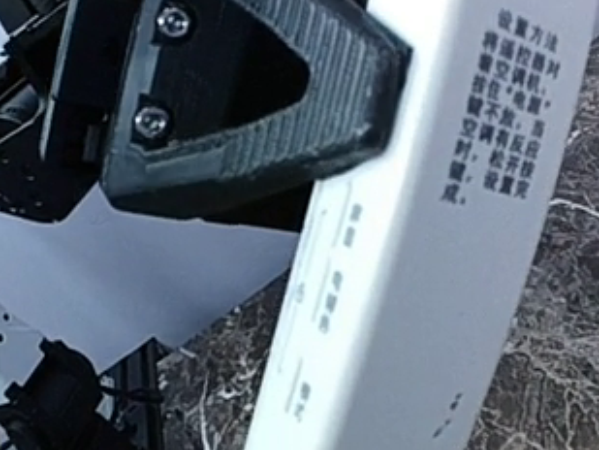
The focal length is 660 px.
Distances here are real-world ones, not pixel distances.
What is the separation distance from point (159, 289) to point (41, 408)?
26.7 centimetres

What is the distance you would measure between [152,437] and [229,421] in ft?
0.287

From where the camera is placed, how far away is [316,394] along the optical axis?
9.3 centimetres

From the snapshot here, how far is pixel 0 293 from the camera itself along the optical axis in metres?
0.673

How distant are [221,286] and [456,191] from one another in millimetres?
651

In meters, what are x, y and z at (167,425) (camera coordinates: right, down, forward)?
(-0.120, 0.185, 0.585)

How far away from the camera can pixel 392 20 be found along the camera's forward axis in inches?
3.53

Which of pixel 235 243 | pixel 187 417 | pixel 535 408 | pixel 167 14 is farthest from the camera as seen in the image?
pixel 235 243

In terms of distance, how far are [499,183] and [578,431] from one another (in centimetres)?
31.0

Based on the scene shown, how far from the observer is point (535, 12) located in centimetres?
8.4

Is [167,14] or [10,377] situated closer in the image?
[167,14]

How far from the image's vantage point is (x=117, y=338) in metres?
0.726

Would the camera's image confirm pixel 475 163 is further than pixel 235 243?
No

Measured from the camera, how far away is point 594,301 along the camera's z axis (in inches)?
16.17

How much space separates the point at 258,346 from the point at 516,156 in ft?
1.762

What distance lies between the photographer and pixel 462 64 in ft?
0.270

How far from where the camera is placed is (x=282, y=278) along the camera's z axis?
0.688m

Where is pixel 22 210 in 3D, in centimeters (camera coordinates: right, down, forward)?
(-12.3, -0.7, 27.9)

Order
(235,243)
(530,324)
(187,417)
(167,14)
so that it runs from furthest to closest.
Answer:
(235,243)
(187,417)
(530,324)
(167,14)

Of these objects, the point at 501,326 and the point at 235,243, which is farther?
the point at 235,243

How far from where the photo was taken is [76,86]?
152 millimetres

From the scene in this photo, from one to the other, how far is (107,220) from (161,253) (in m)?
0.069

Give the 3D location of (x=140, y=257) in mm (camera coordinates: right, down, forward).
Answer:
(-169, 34, 694)
